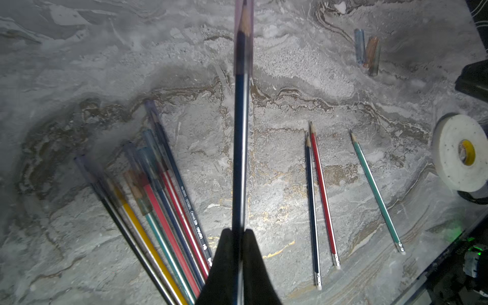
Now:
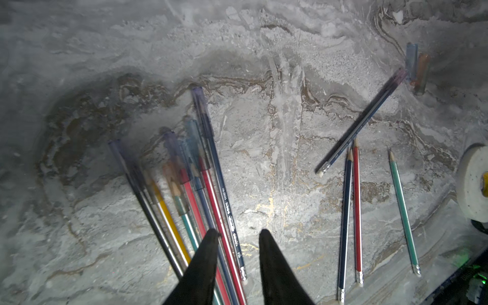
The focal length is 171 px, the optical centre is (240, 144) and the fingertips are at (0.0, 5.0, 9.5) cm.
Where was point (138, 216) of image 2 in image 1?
[107, 221]
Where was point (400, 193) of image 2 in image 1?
[368, 172]
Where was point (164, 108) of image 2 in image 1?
[122, 123]
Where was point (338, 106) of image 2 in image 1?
[290, 98]
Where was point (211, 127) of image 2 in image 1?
[165, 133]
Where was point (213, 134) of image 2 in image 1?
[168, 139]
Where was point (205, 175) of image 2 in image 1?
[164, 177]
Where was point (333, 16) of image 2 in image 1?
[274, 19]
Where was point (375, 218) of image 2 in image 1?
[345, 200]
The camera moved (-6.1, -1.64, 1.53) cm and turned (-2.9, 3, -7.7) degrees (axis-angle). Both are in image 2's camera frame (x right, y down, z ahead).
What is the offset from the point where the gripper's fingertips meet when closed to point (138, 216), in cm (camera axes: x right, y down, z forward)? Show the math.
Same point in image 1: (107, 221)
Lens distortion: small
Corrected for the turn = (107, 221) rotated by (2.9, -3, 7.7) degrees = (86, 195)
Parallax in x = 86 - 138 = -52 px
Pixels from centre = 86 - 240 = -154 px
Depth = (focal length * move right - pixels from centre * move ahead) / parallax = (171 * (-6.1) - (-154) * 1.53) / (-52) = (-1043.1 - (-235.62)) / (-52) = -807.48 / (-52) = 15.5 cm
Right of the camera ≈ -9.3 cm
Down from the camera ≈ 6.1 cm
From the fingertips = (right, down, depth) - fingertips = (-9.3, 6.1, 15.5) - (0.0, 5.0, 9.5) = (-9.3, 1.1, 6.0) cm
If I closed now, would that point be between the fingertips? no
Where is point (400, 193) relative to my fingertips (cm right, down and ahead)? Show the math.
Same point in image 1: (368, 172)
Lens distortion: small
Corrected for the turn = (368, 172) rotated by (2.9, -3, 7.7) degrees = (349, 178)
Parallax in x = 349 - 400 = -51 px
Pixels from centre = 349 - 240 = 109 px
Depth = (focal length * move right - pixels from centre * move ahead) / parallax = (171 * (-6.1) - 109 * 1.53) / (-51) = (-1043.1 - 166.77) / (-51) = -1209.87 / (-51) = 23.7 cm
Right of the camera ≈ 22.3 cm
Down from the camera ≈ 6.4 cm
From the fingertips = (right, down, depth) - fingertips = (22.3, 6.4, 23.7) - (0.0, 5.0, 9.5) = (22.3, 1.4, 14.2) cm
If I closed now, would that point be between the fingertips? no
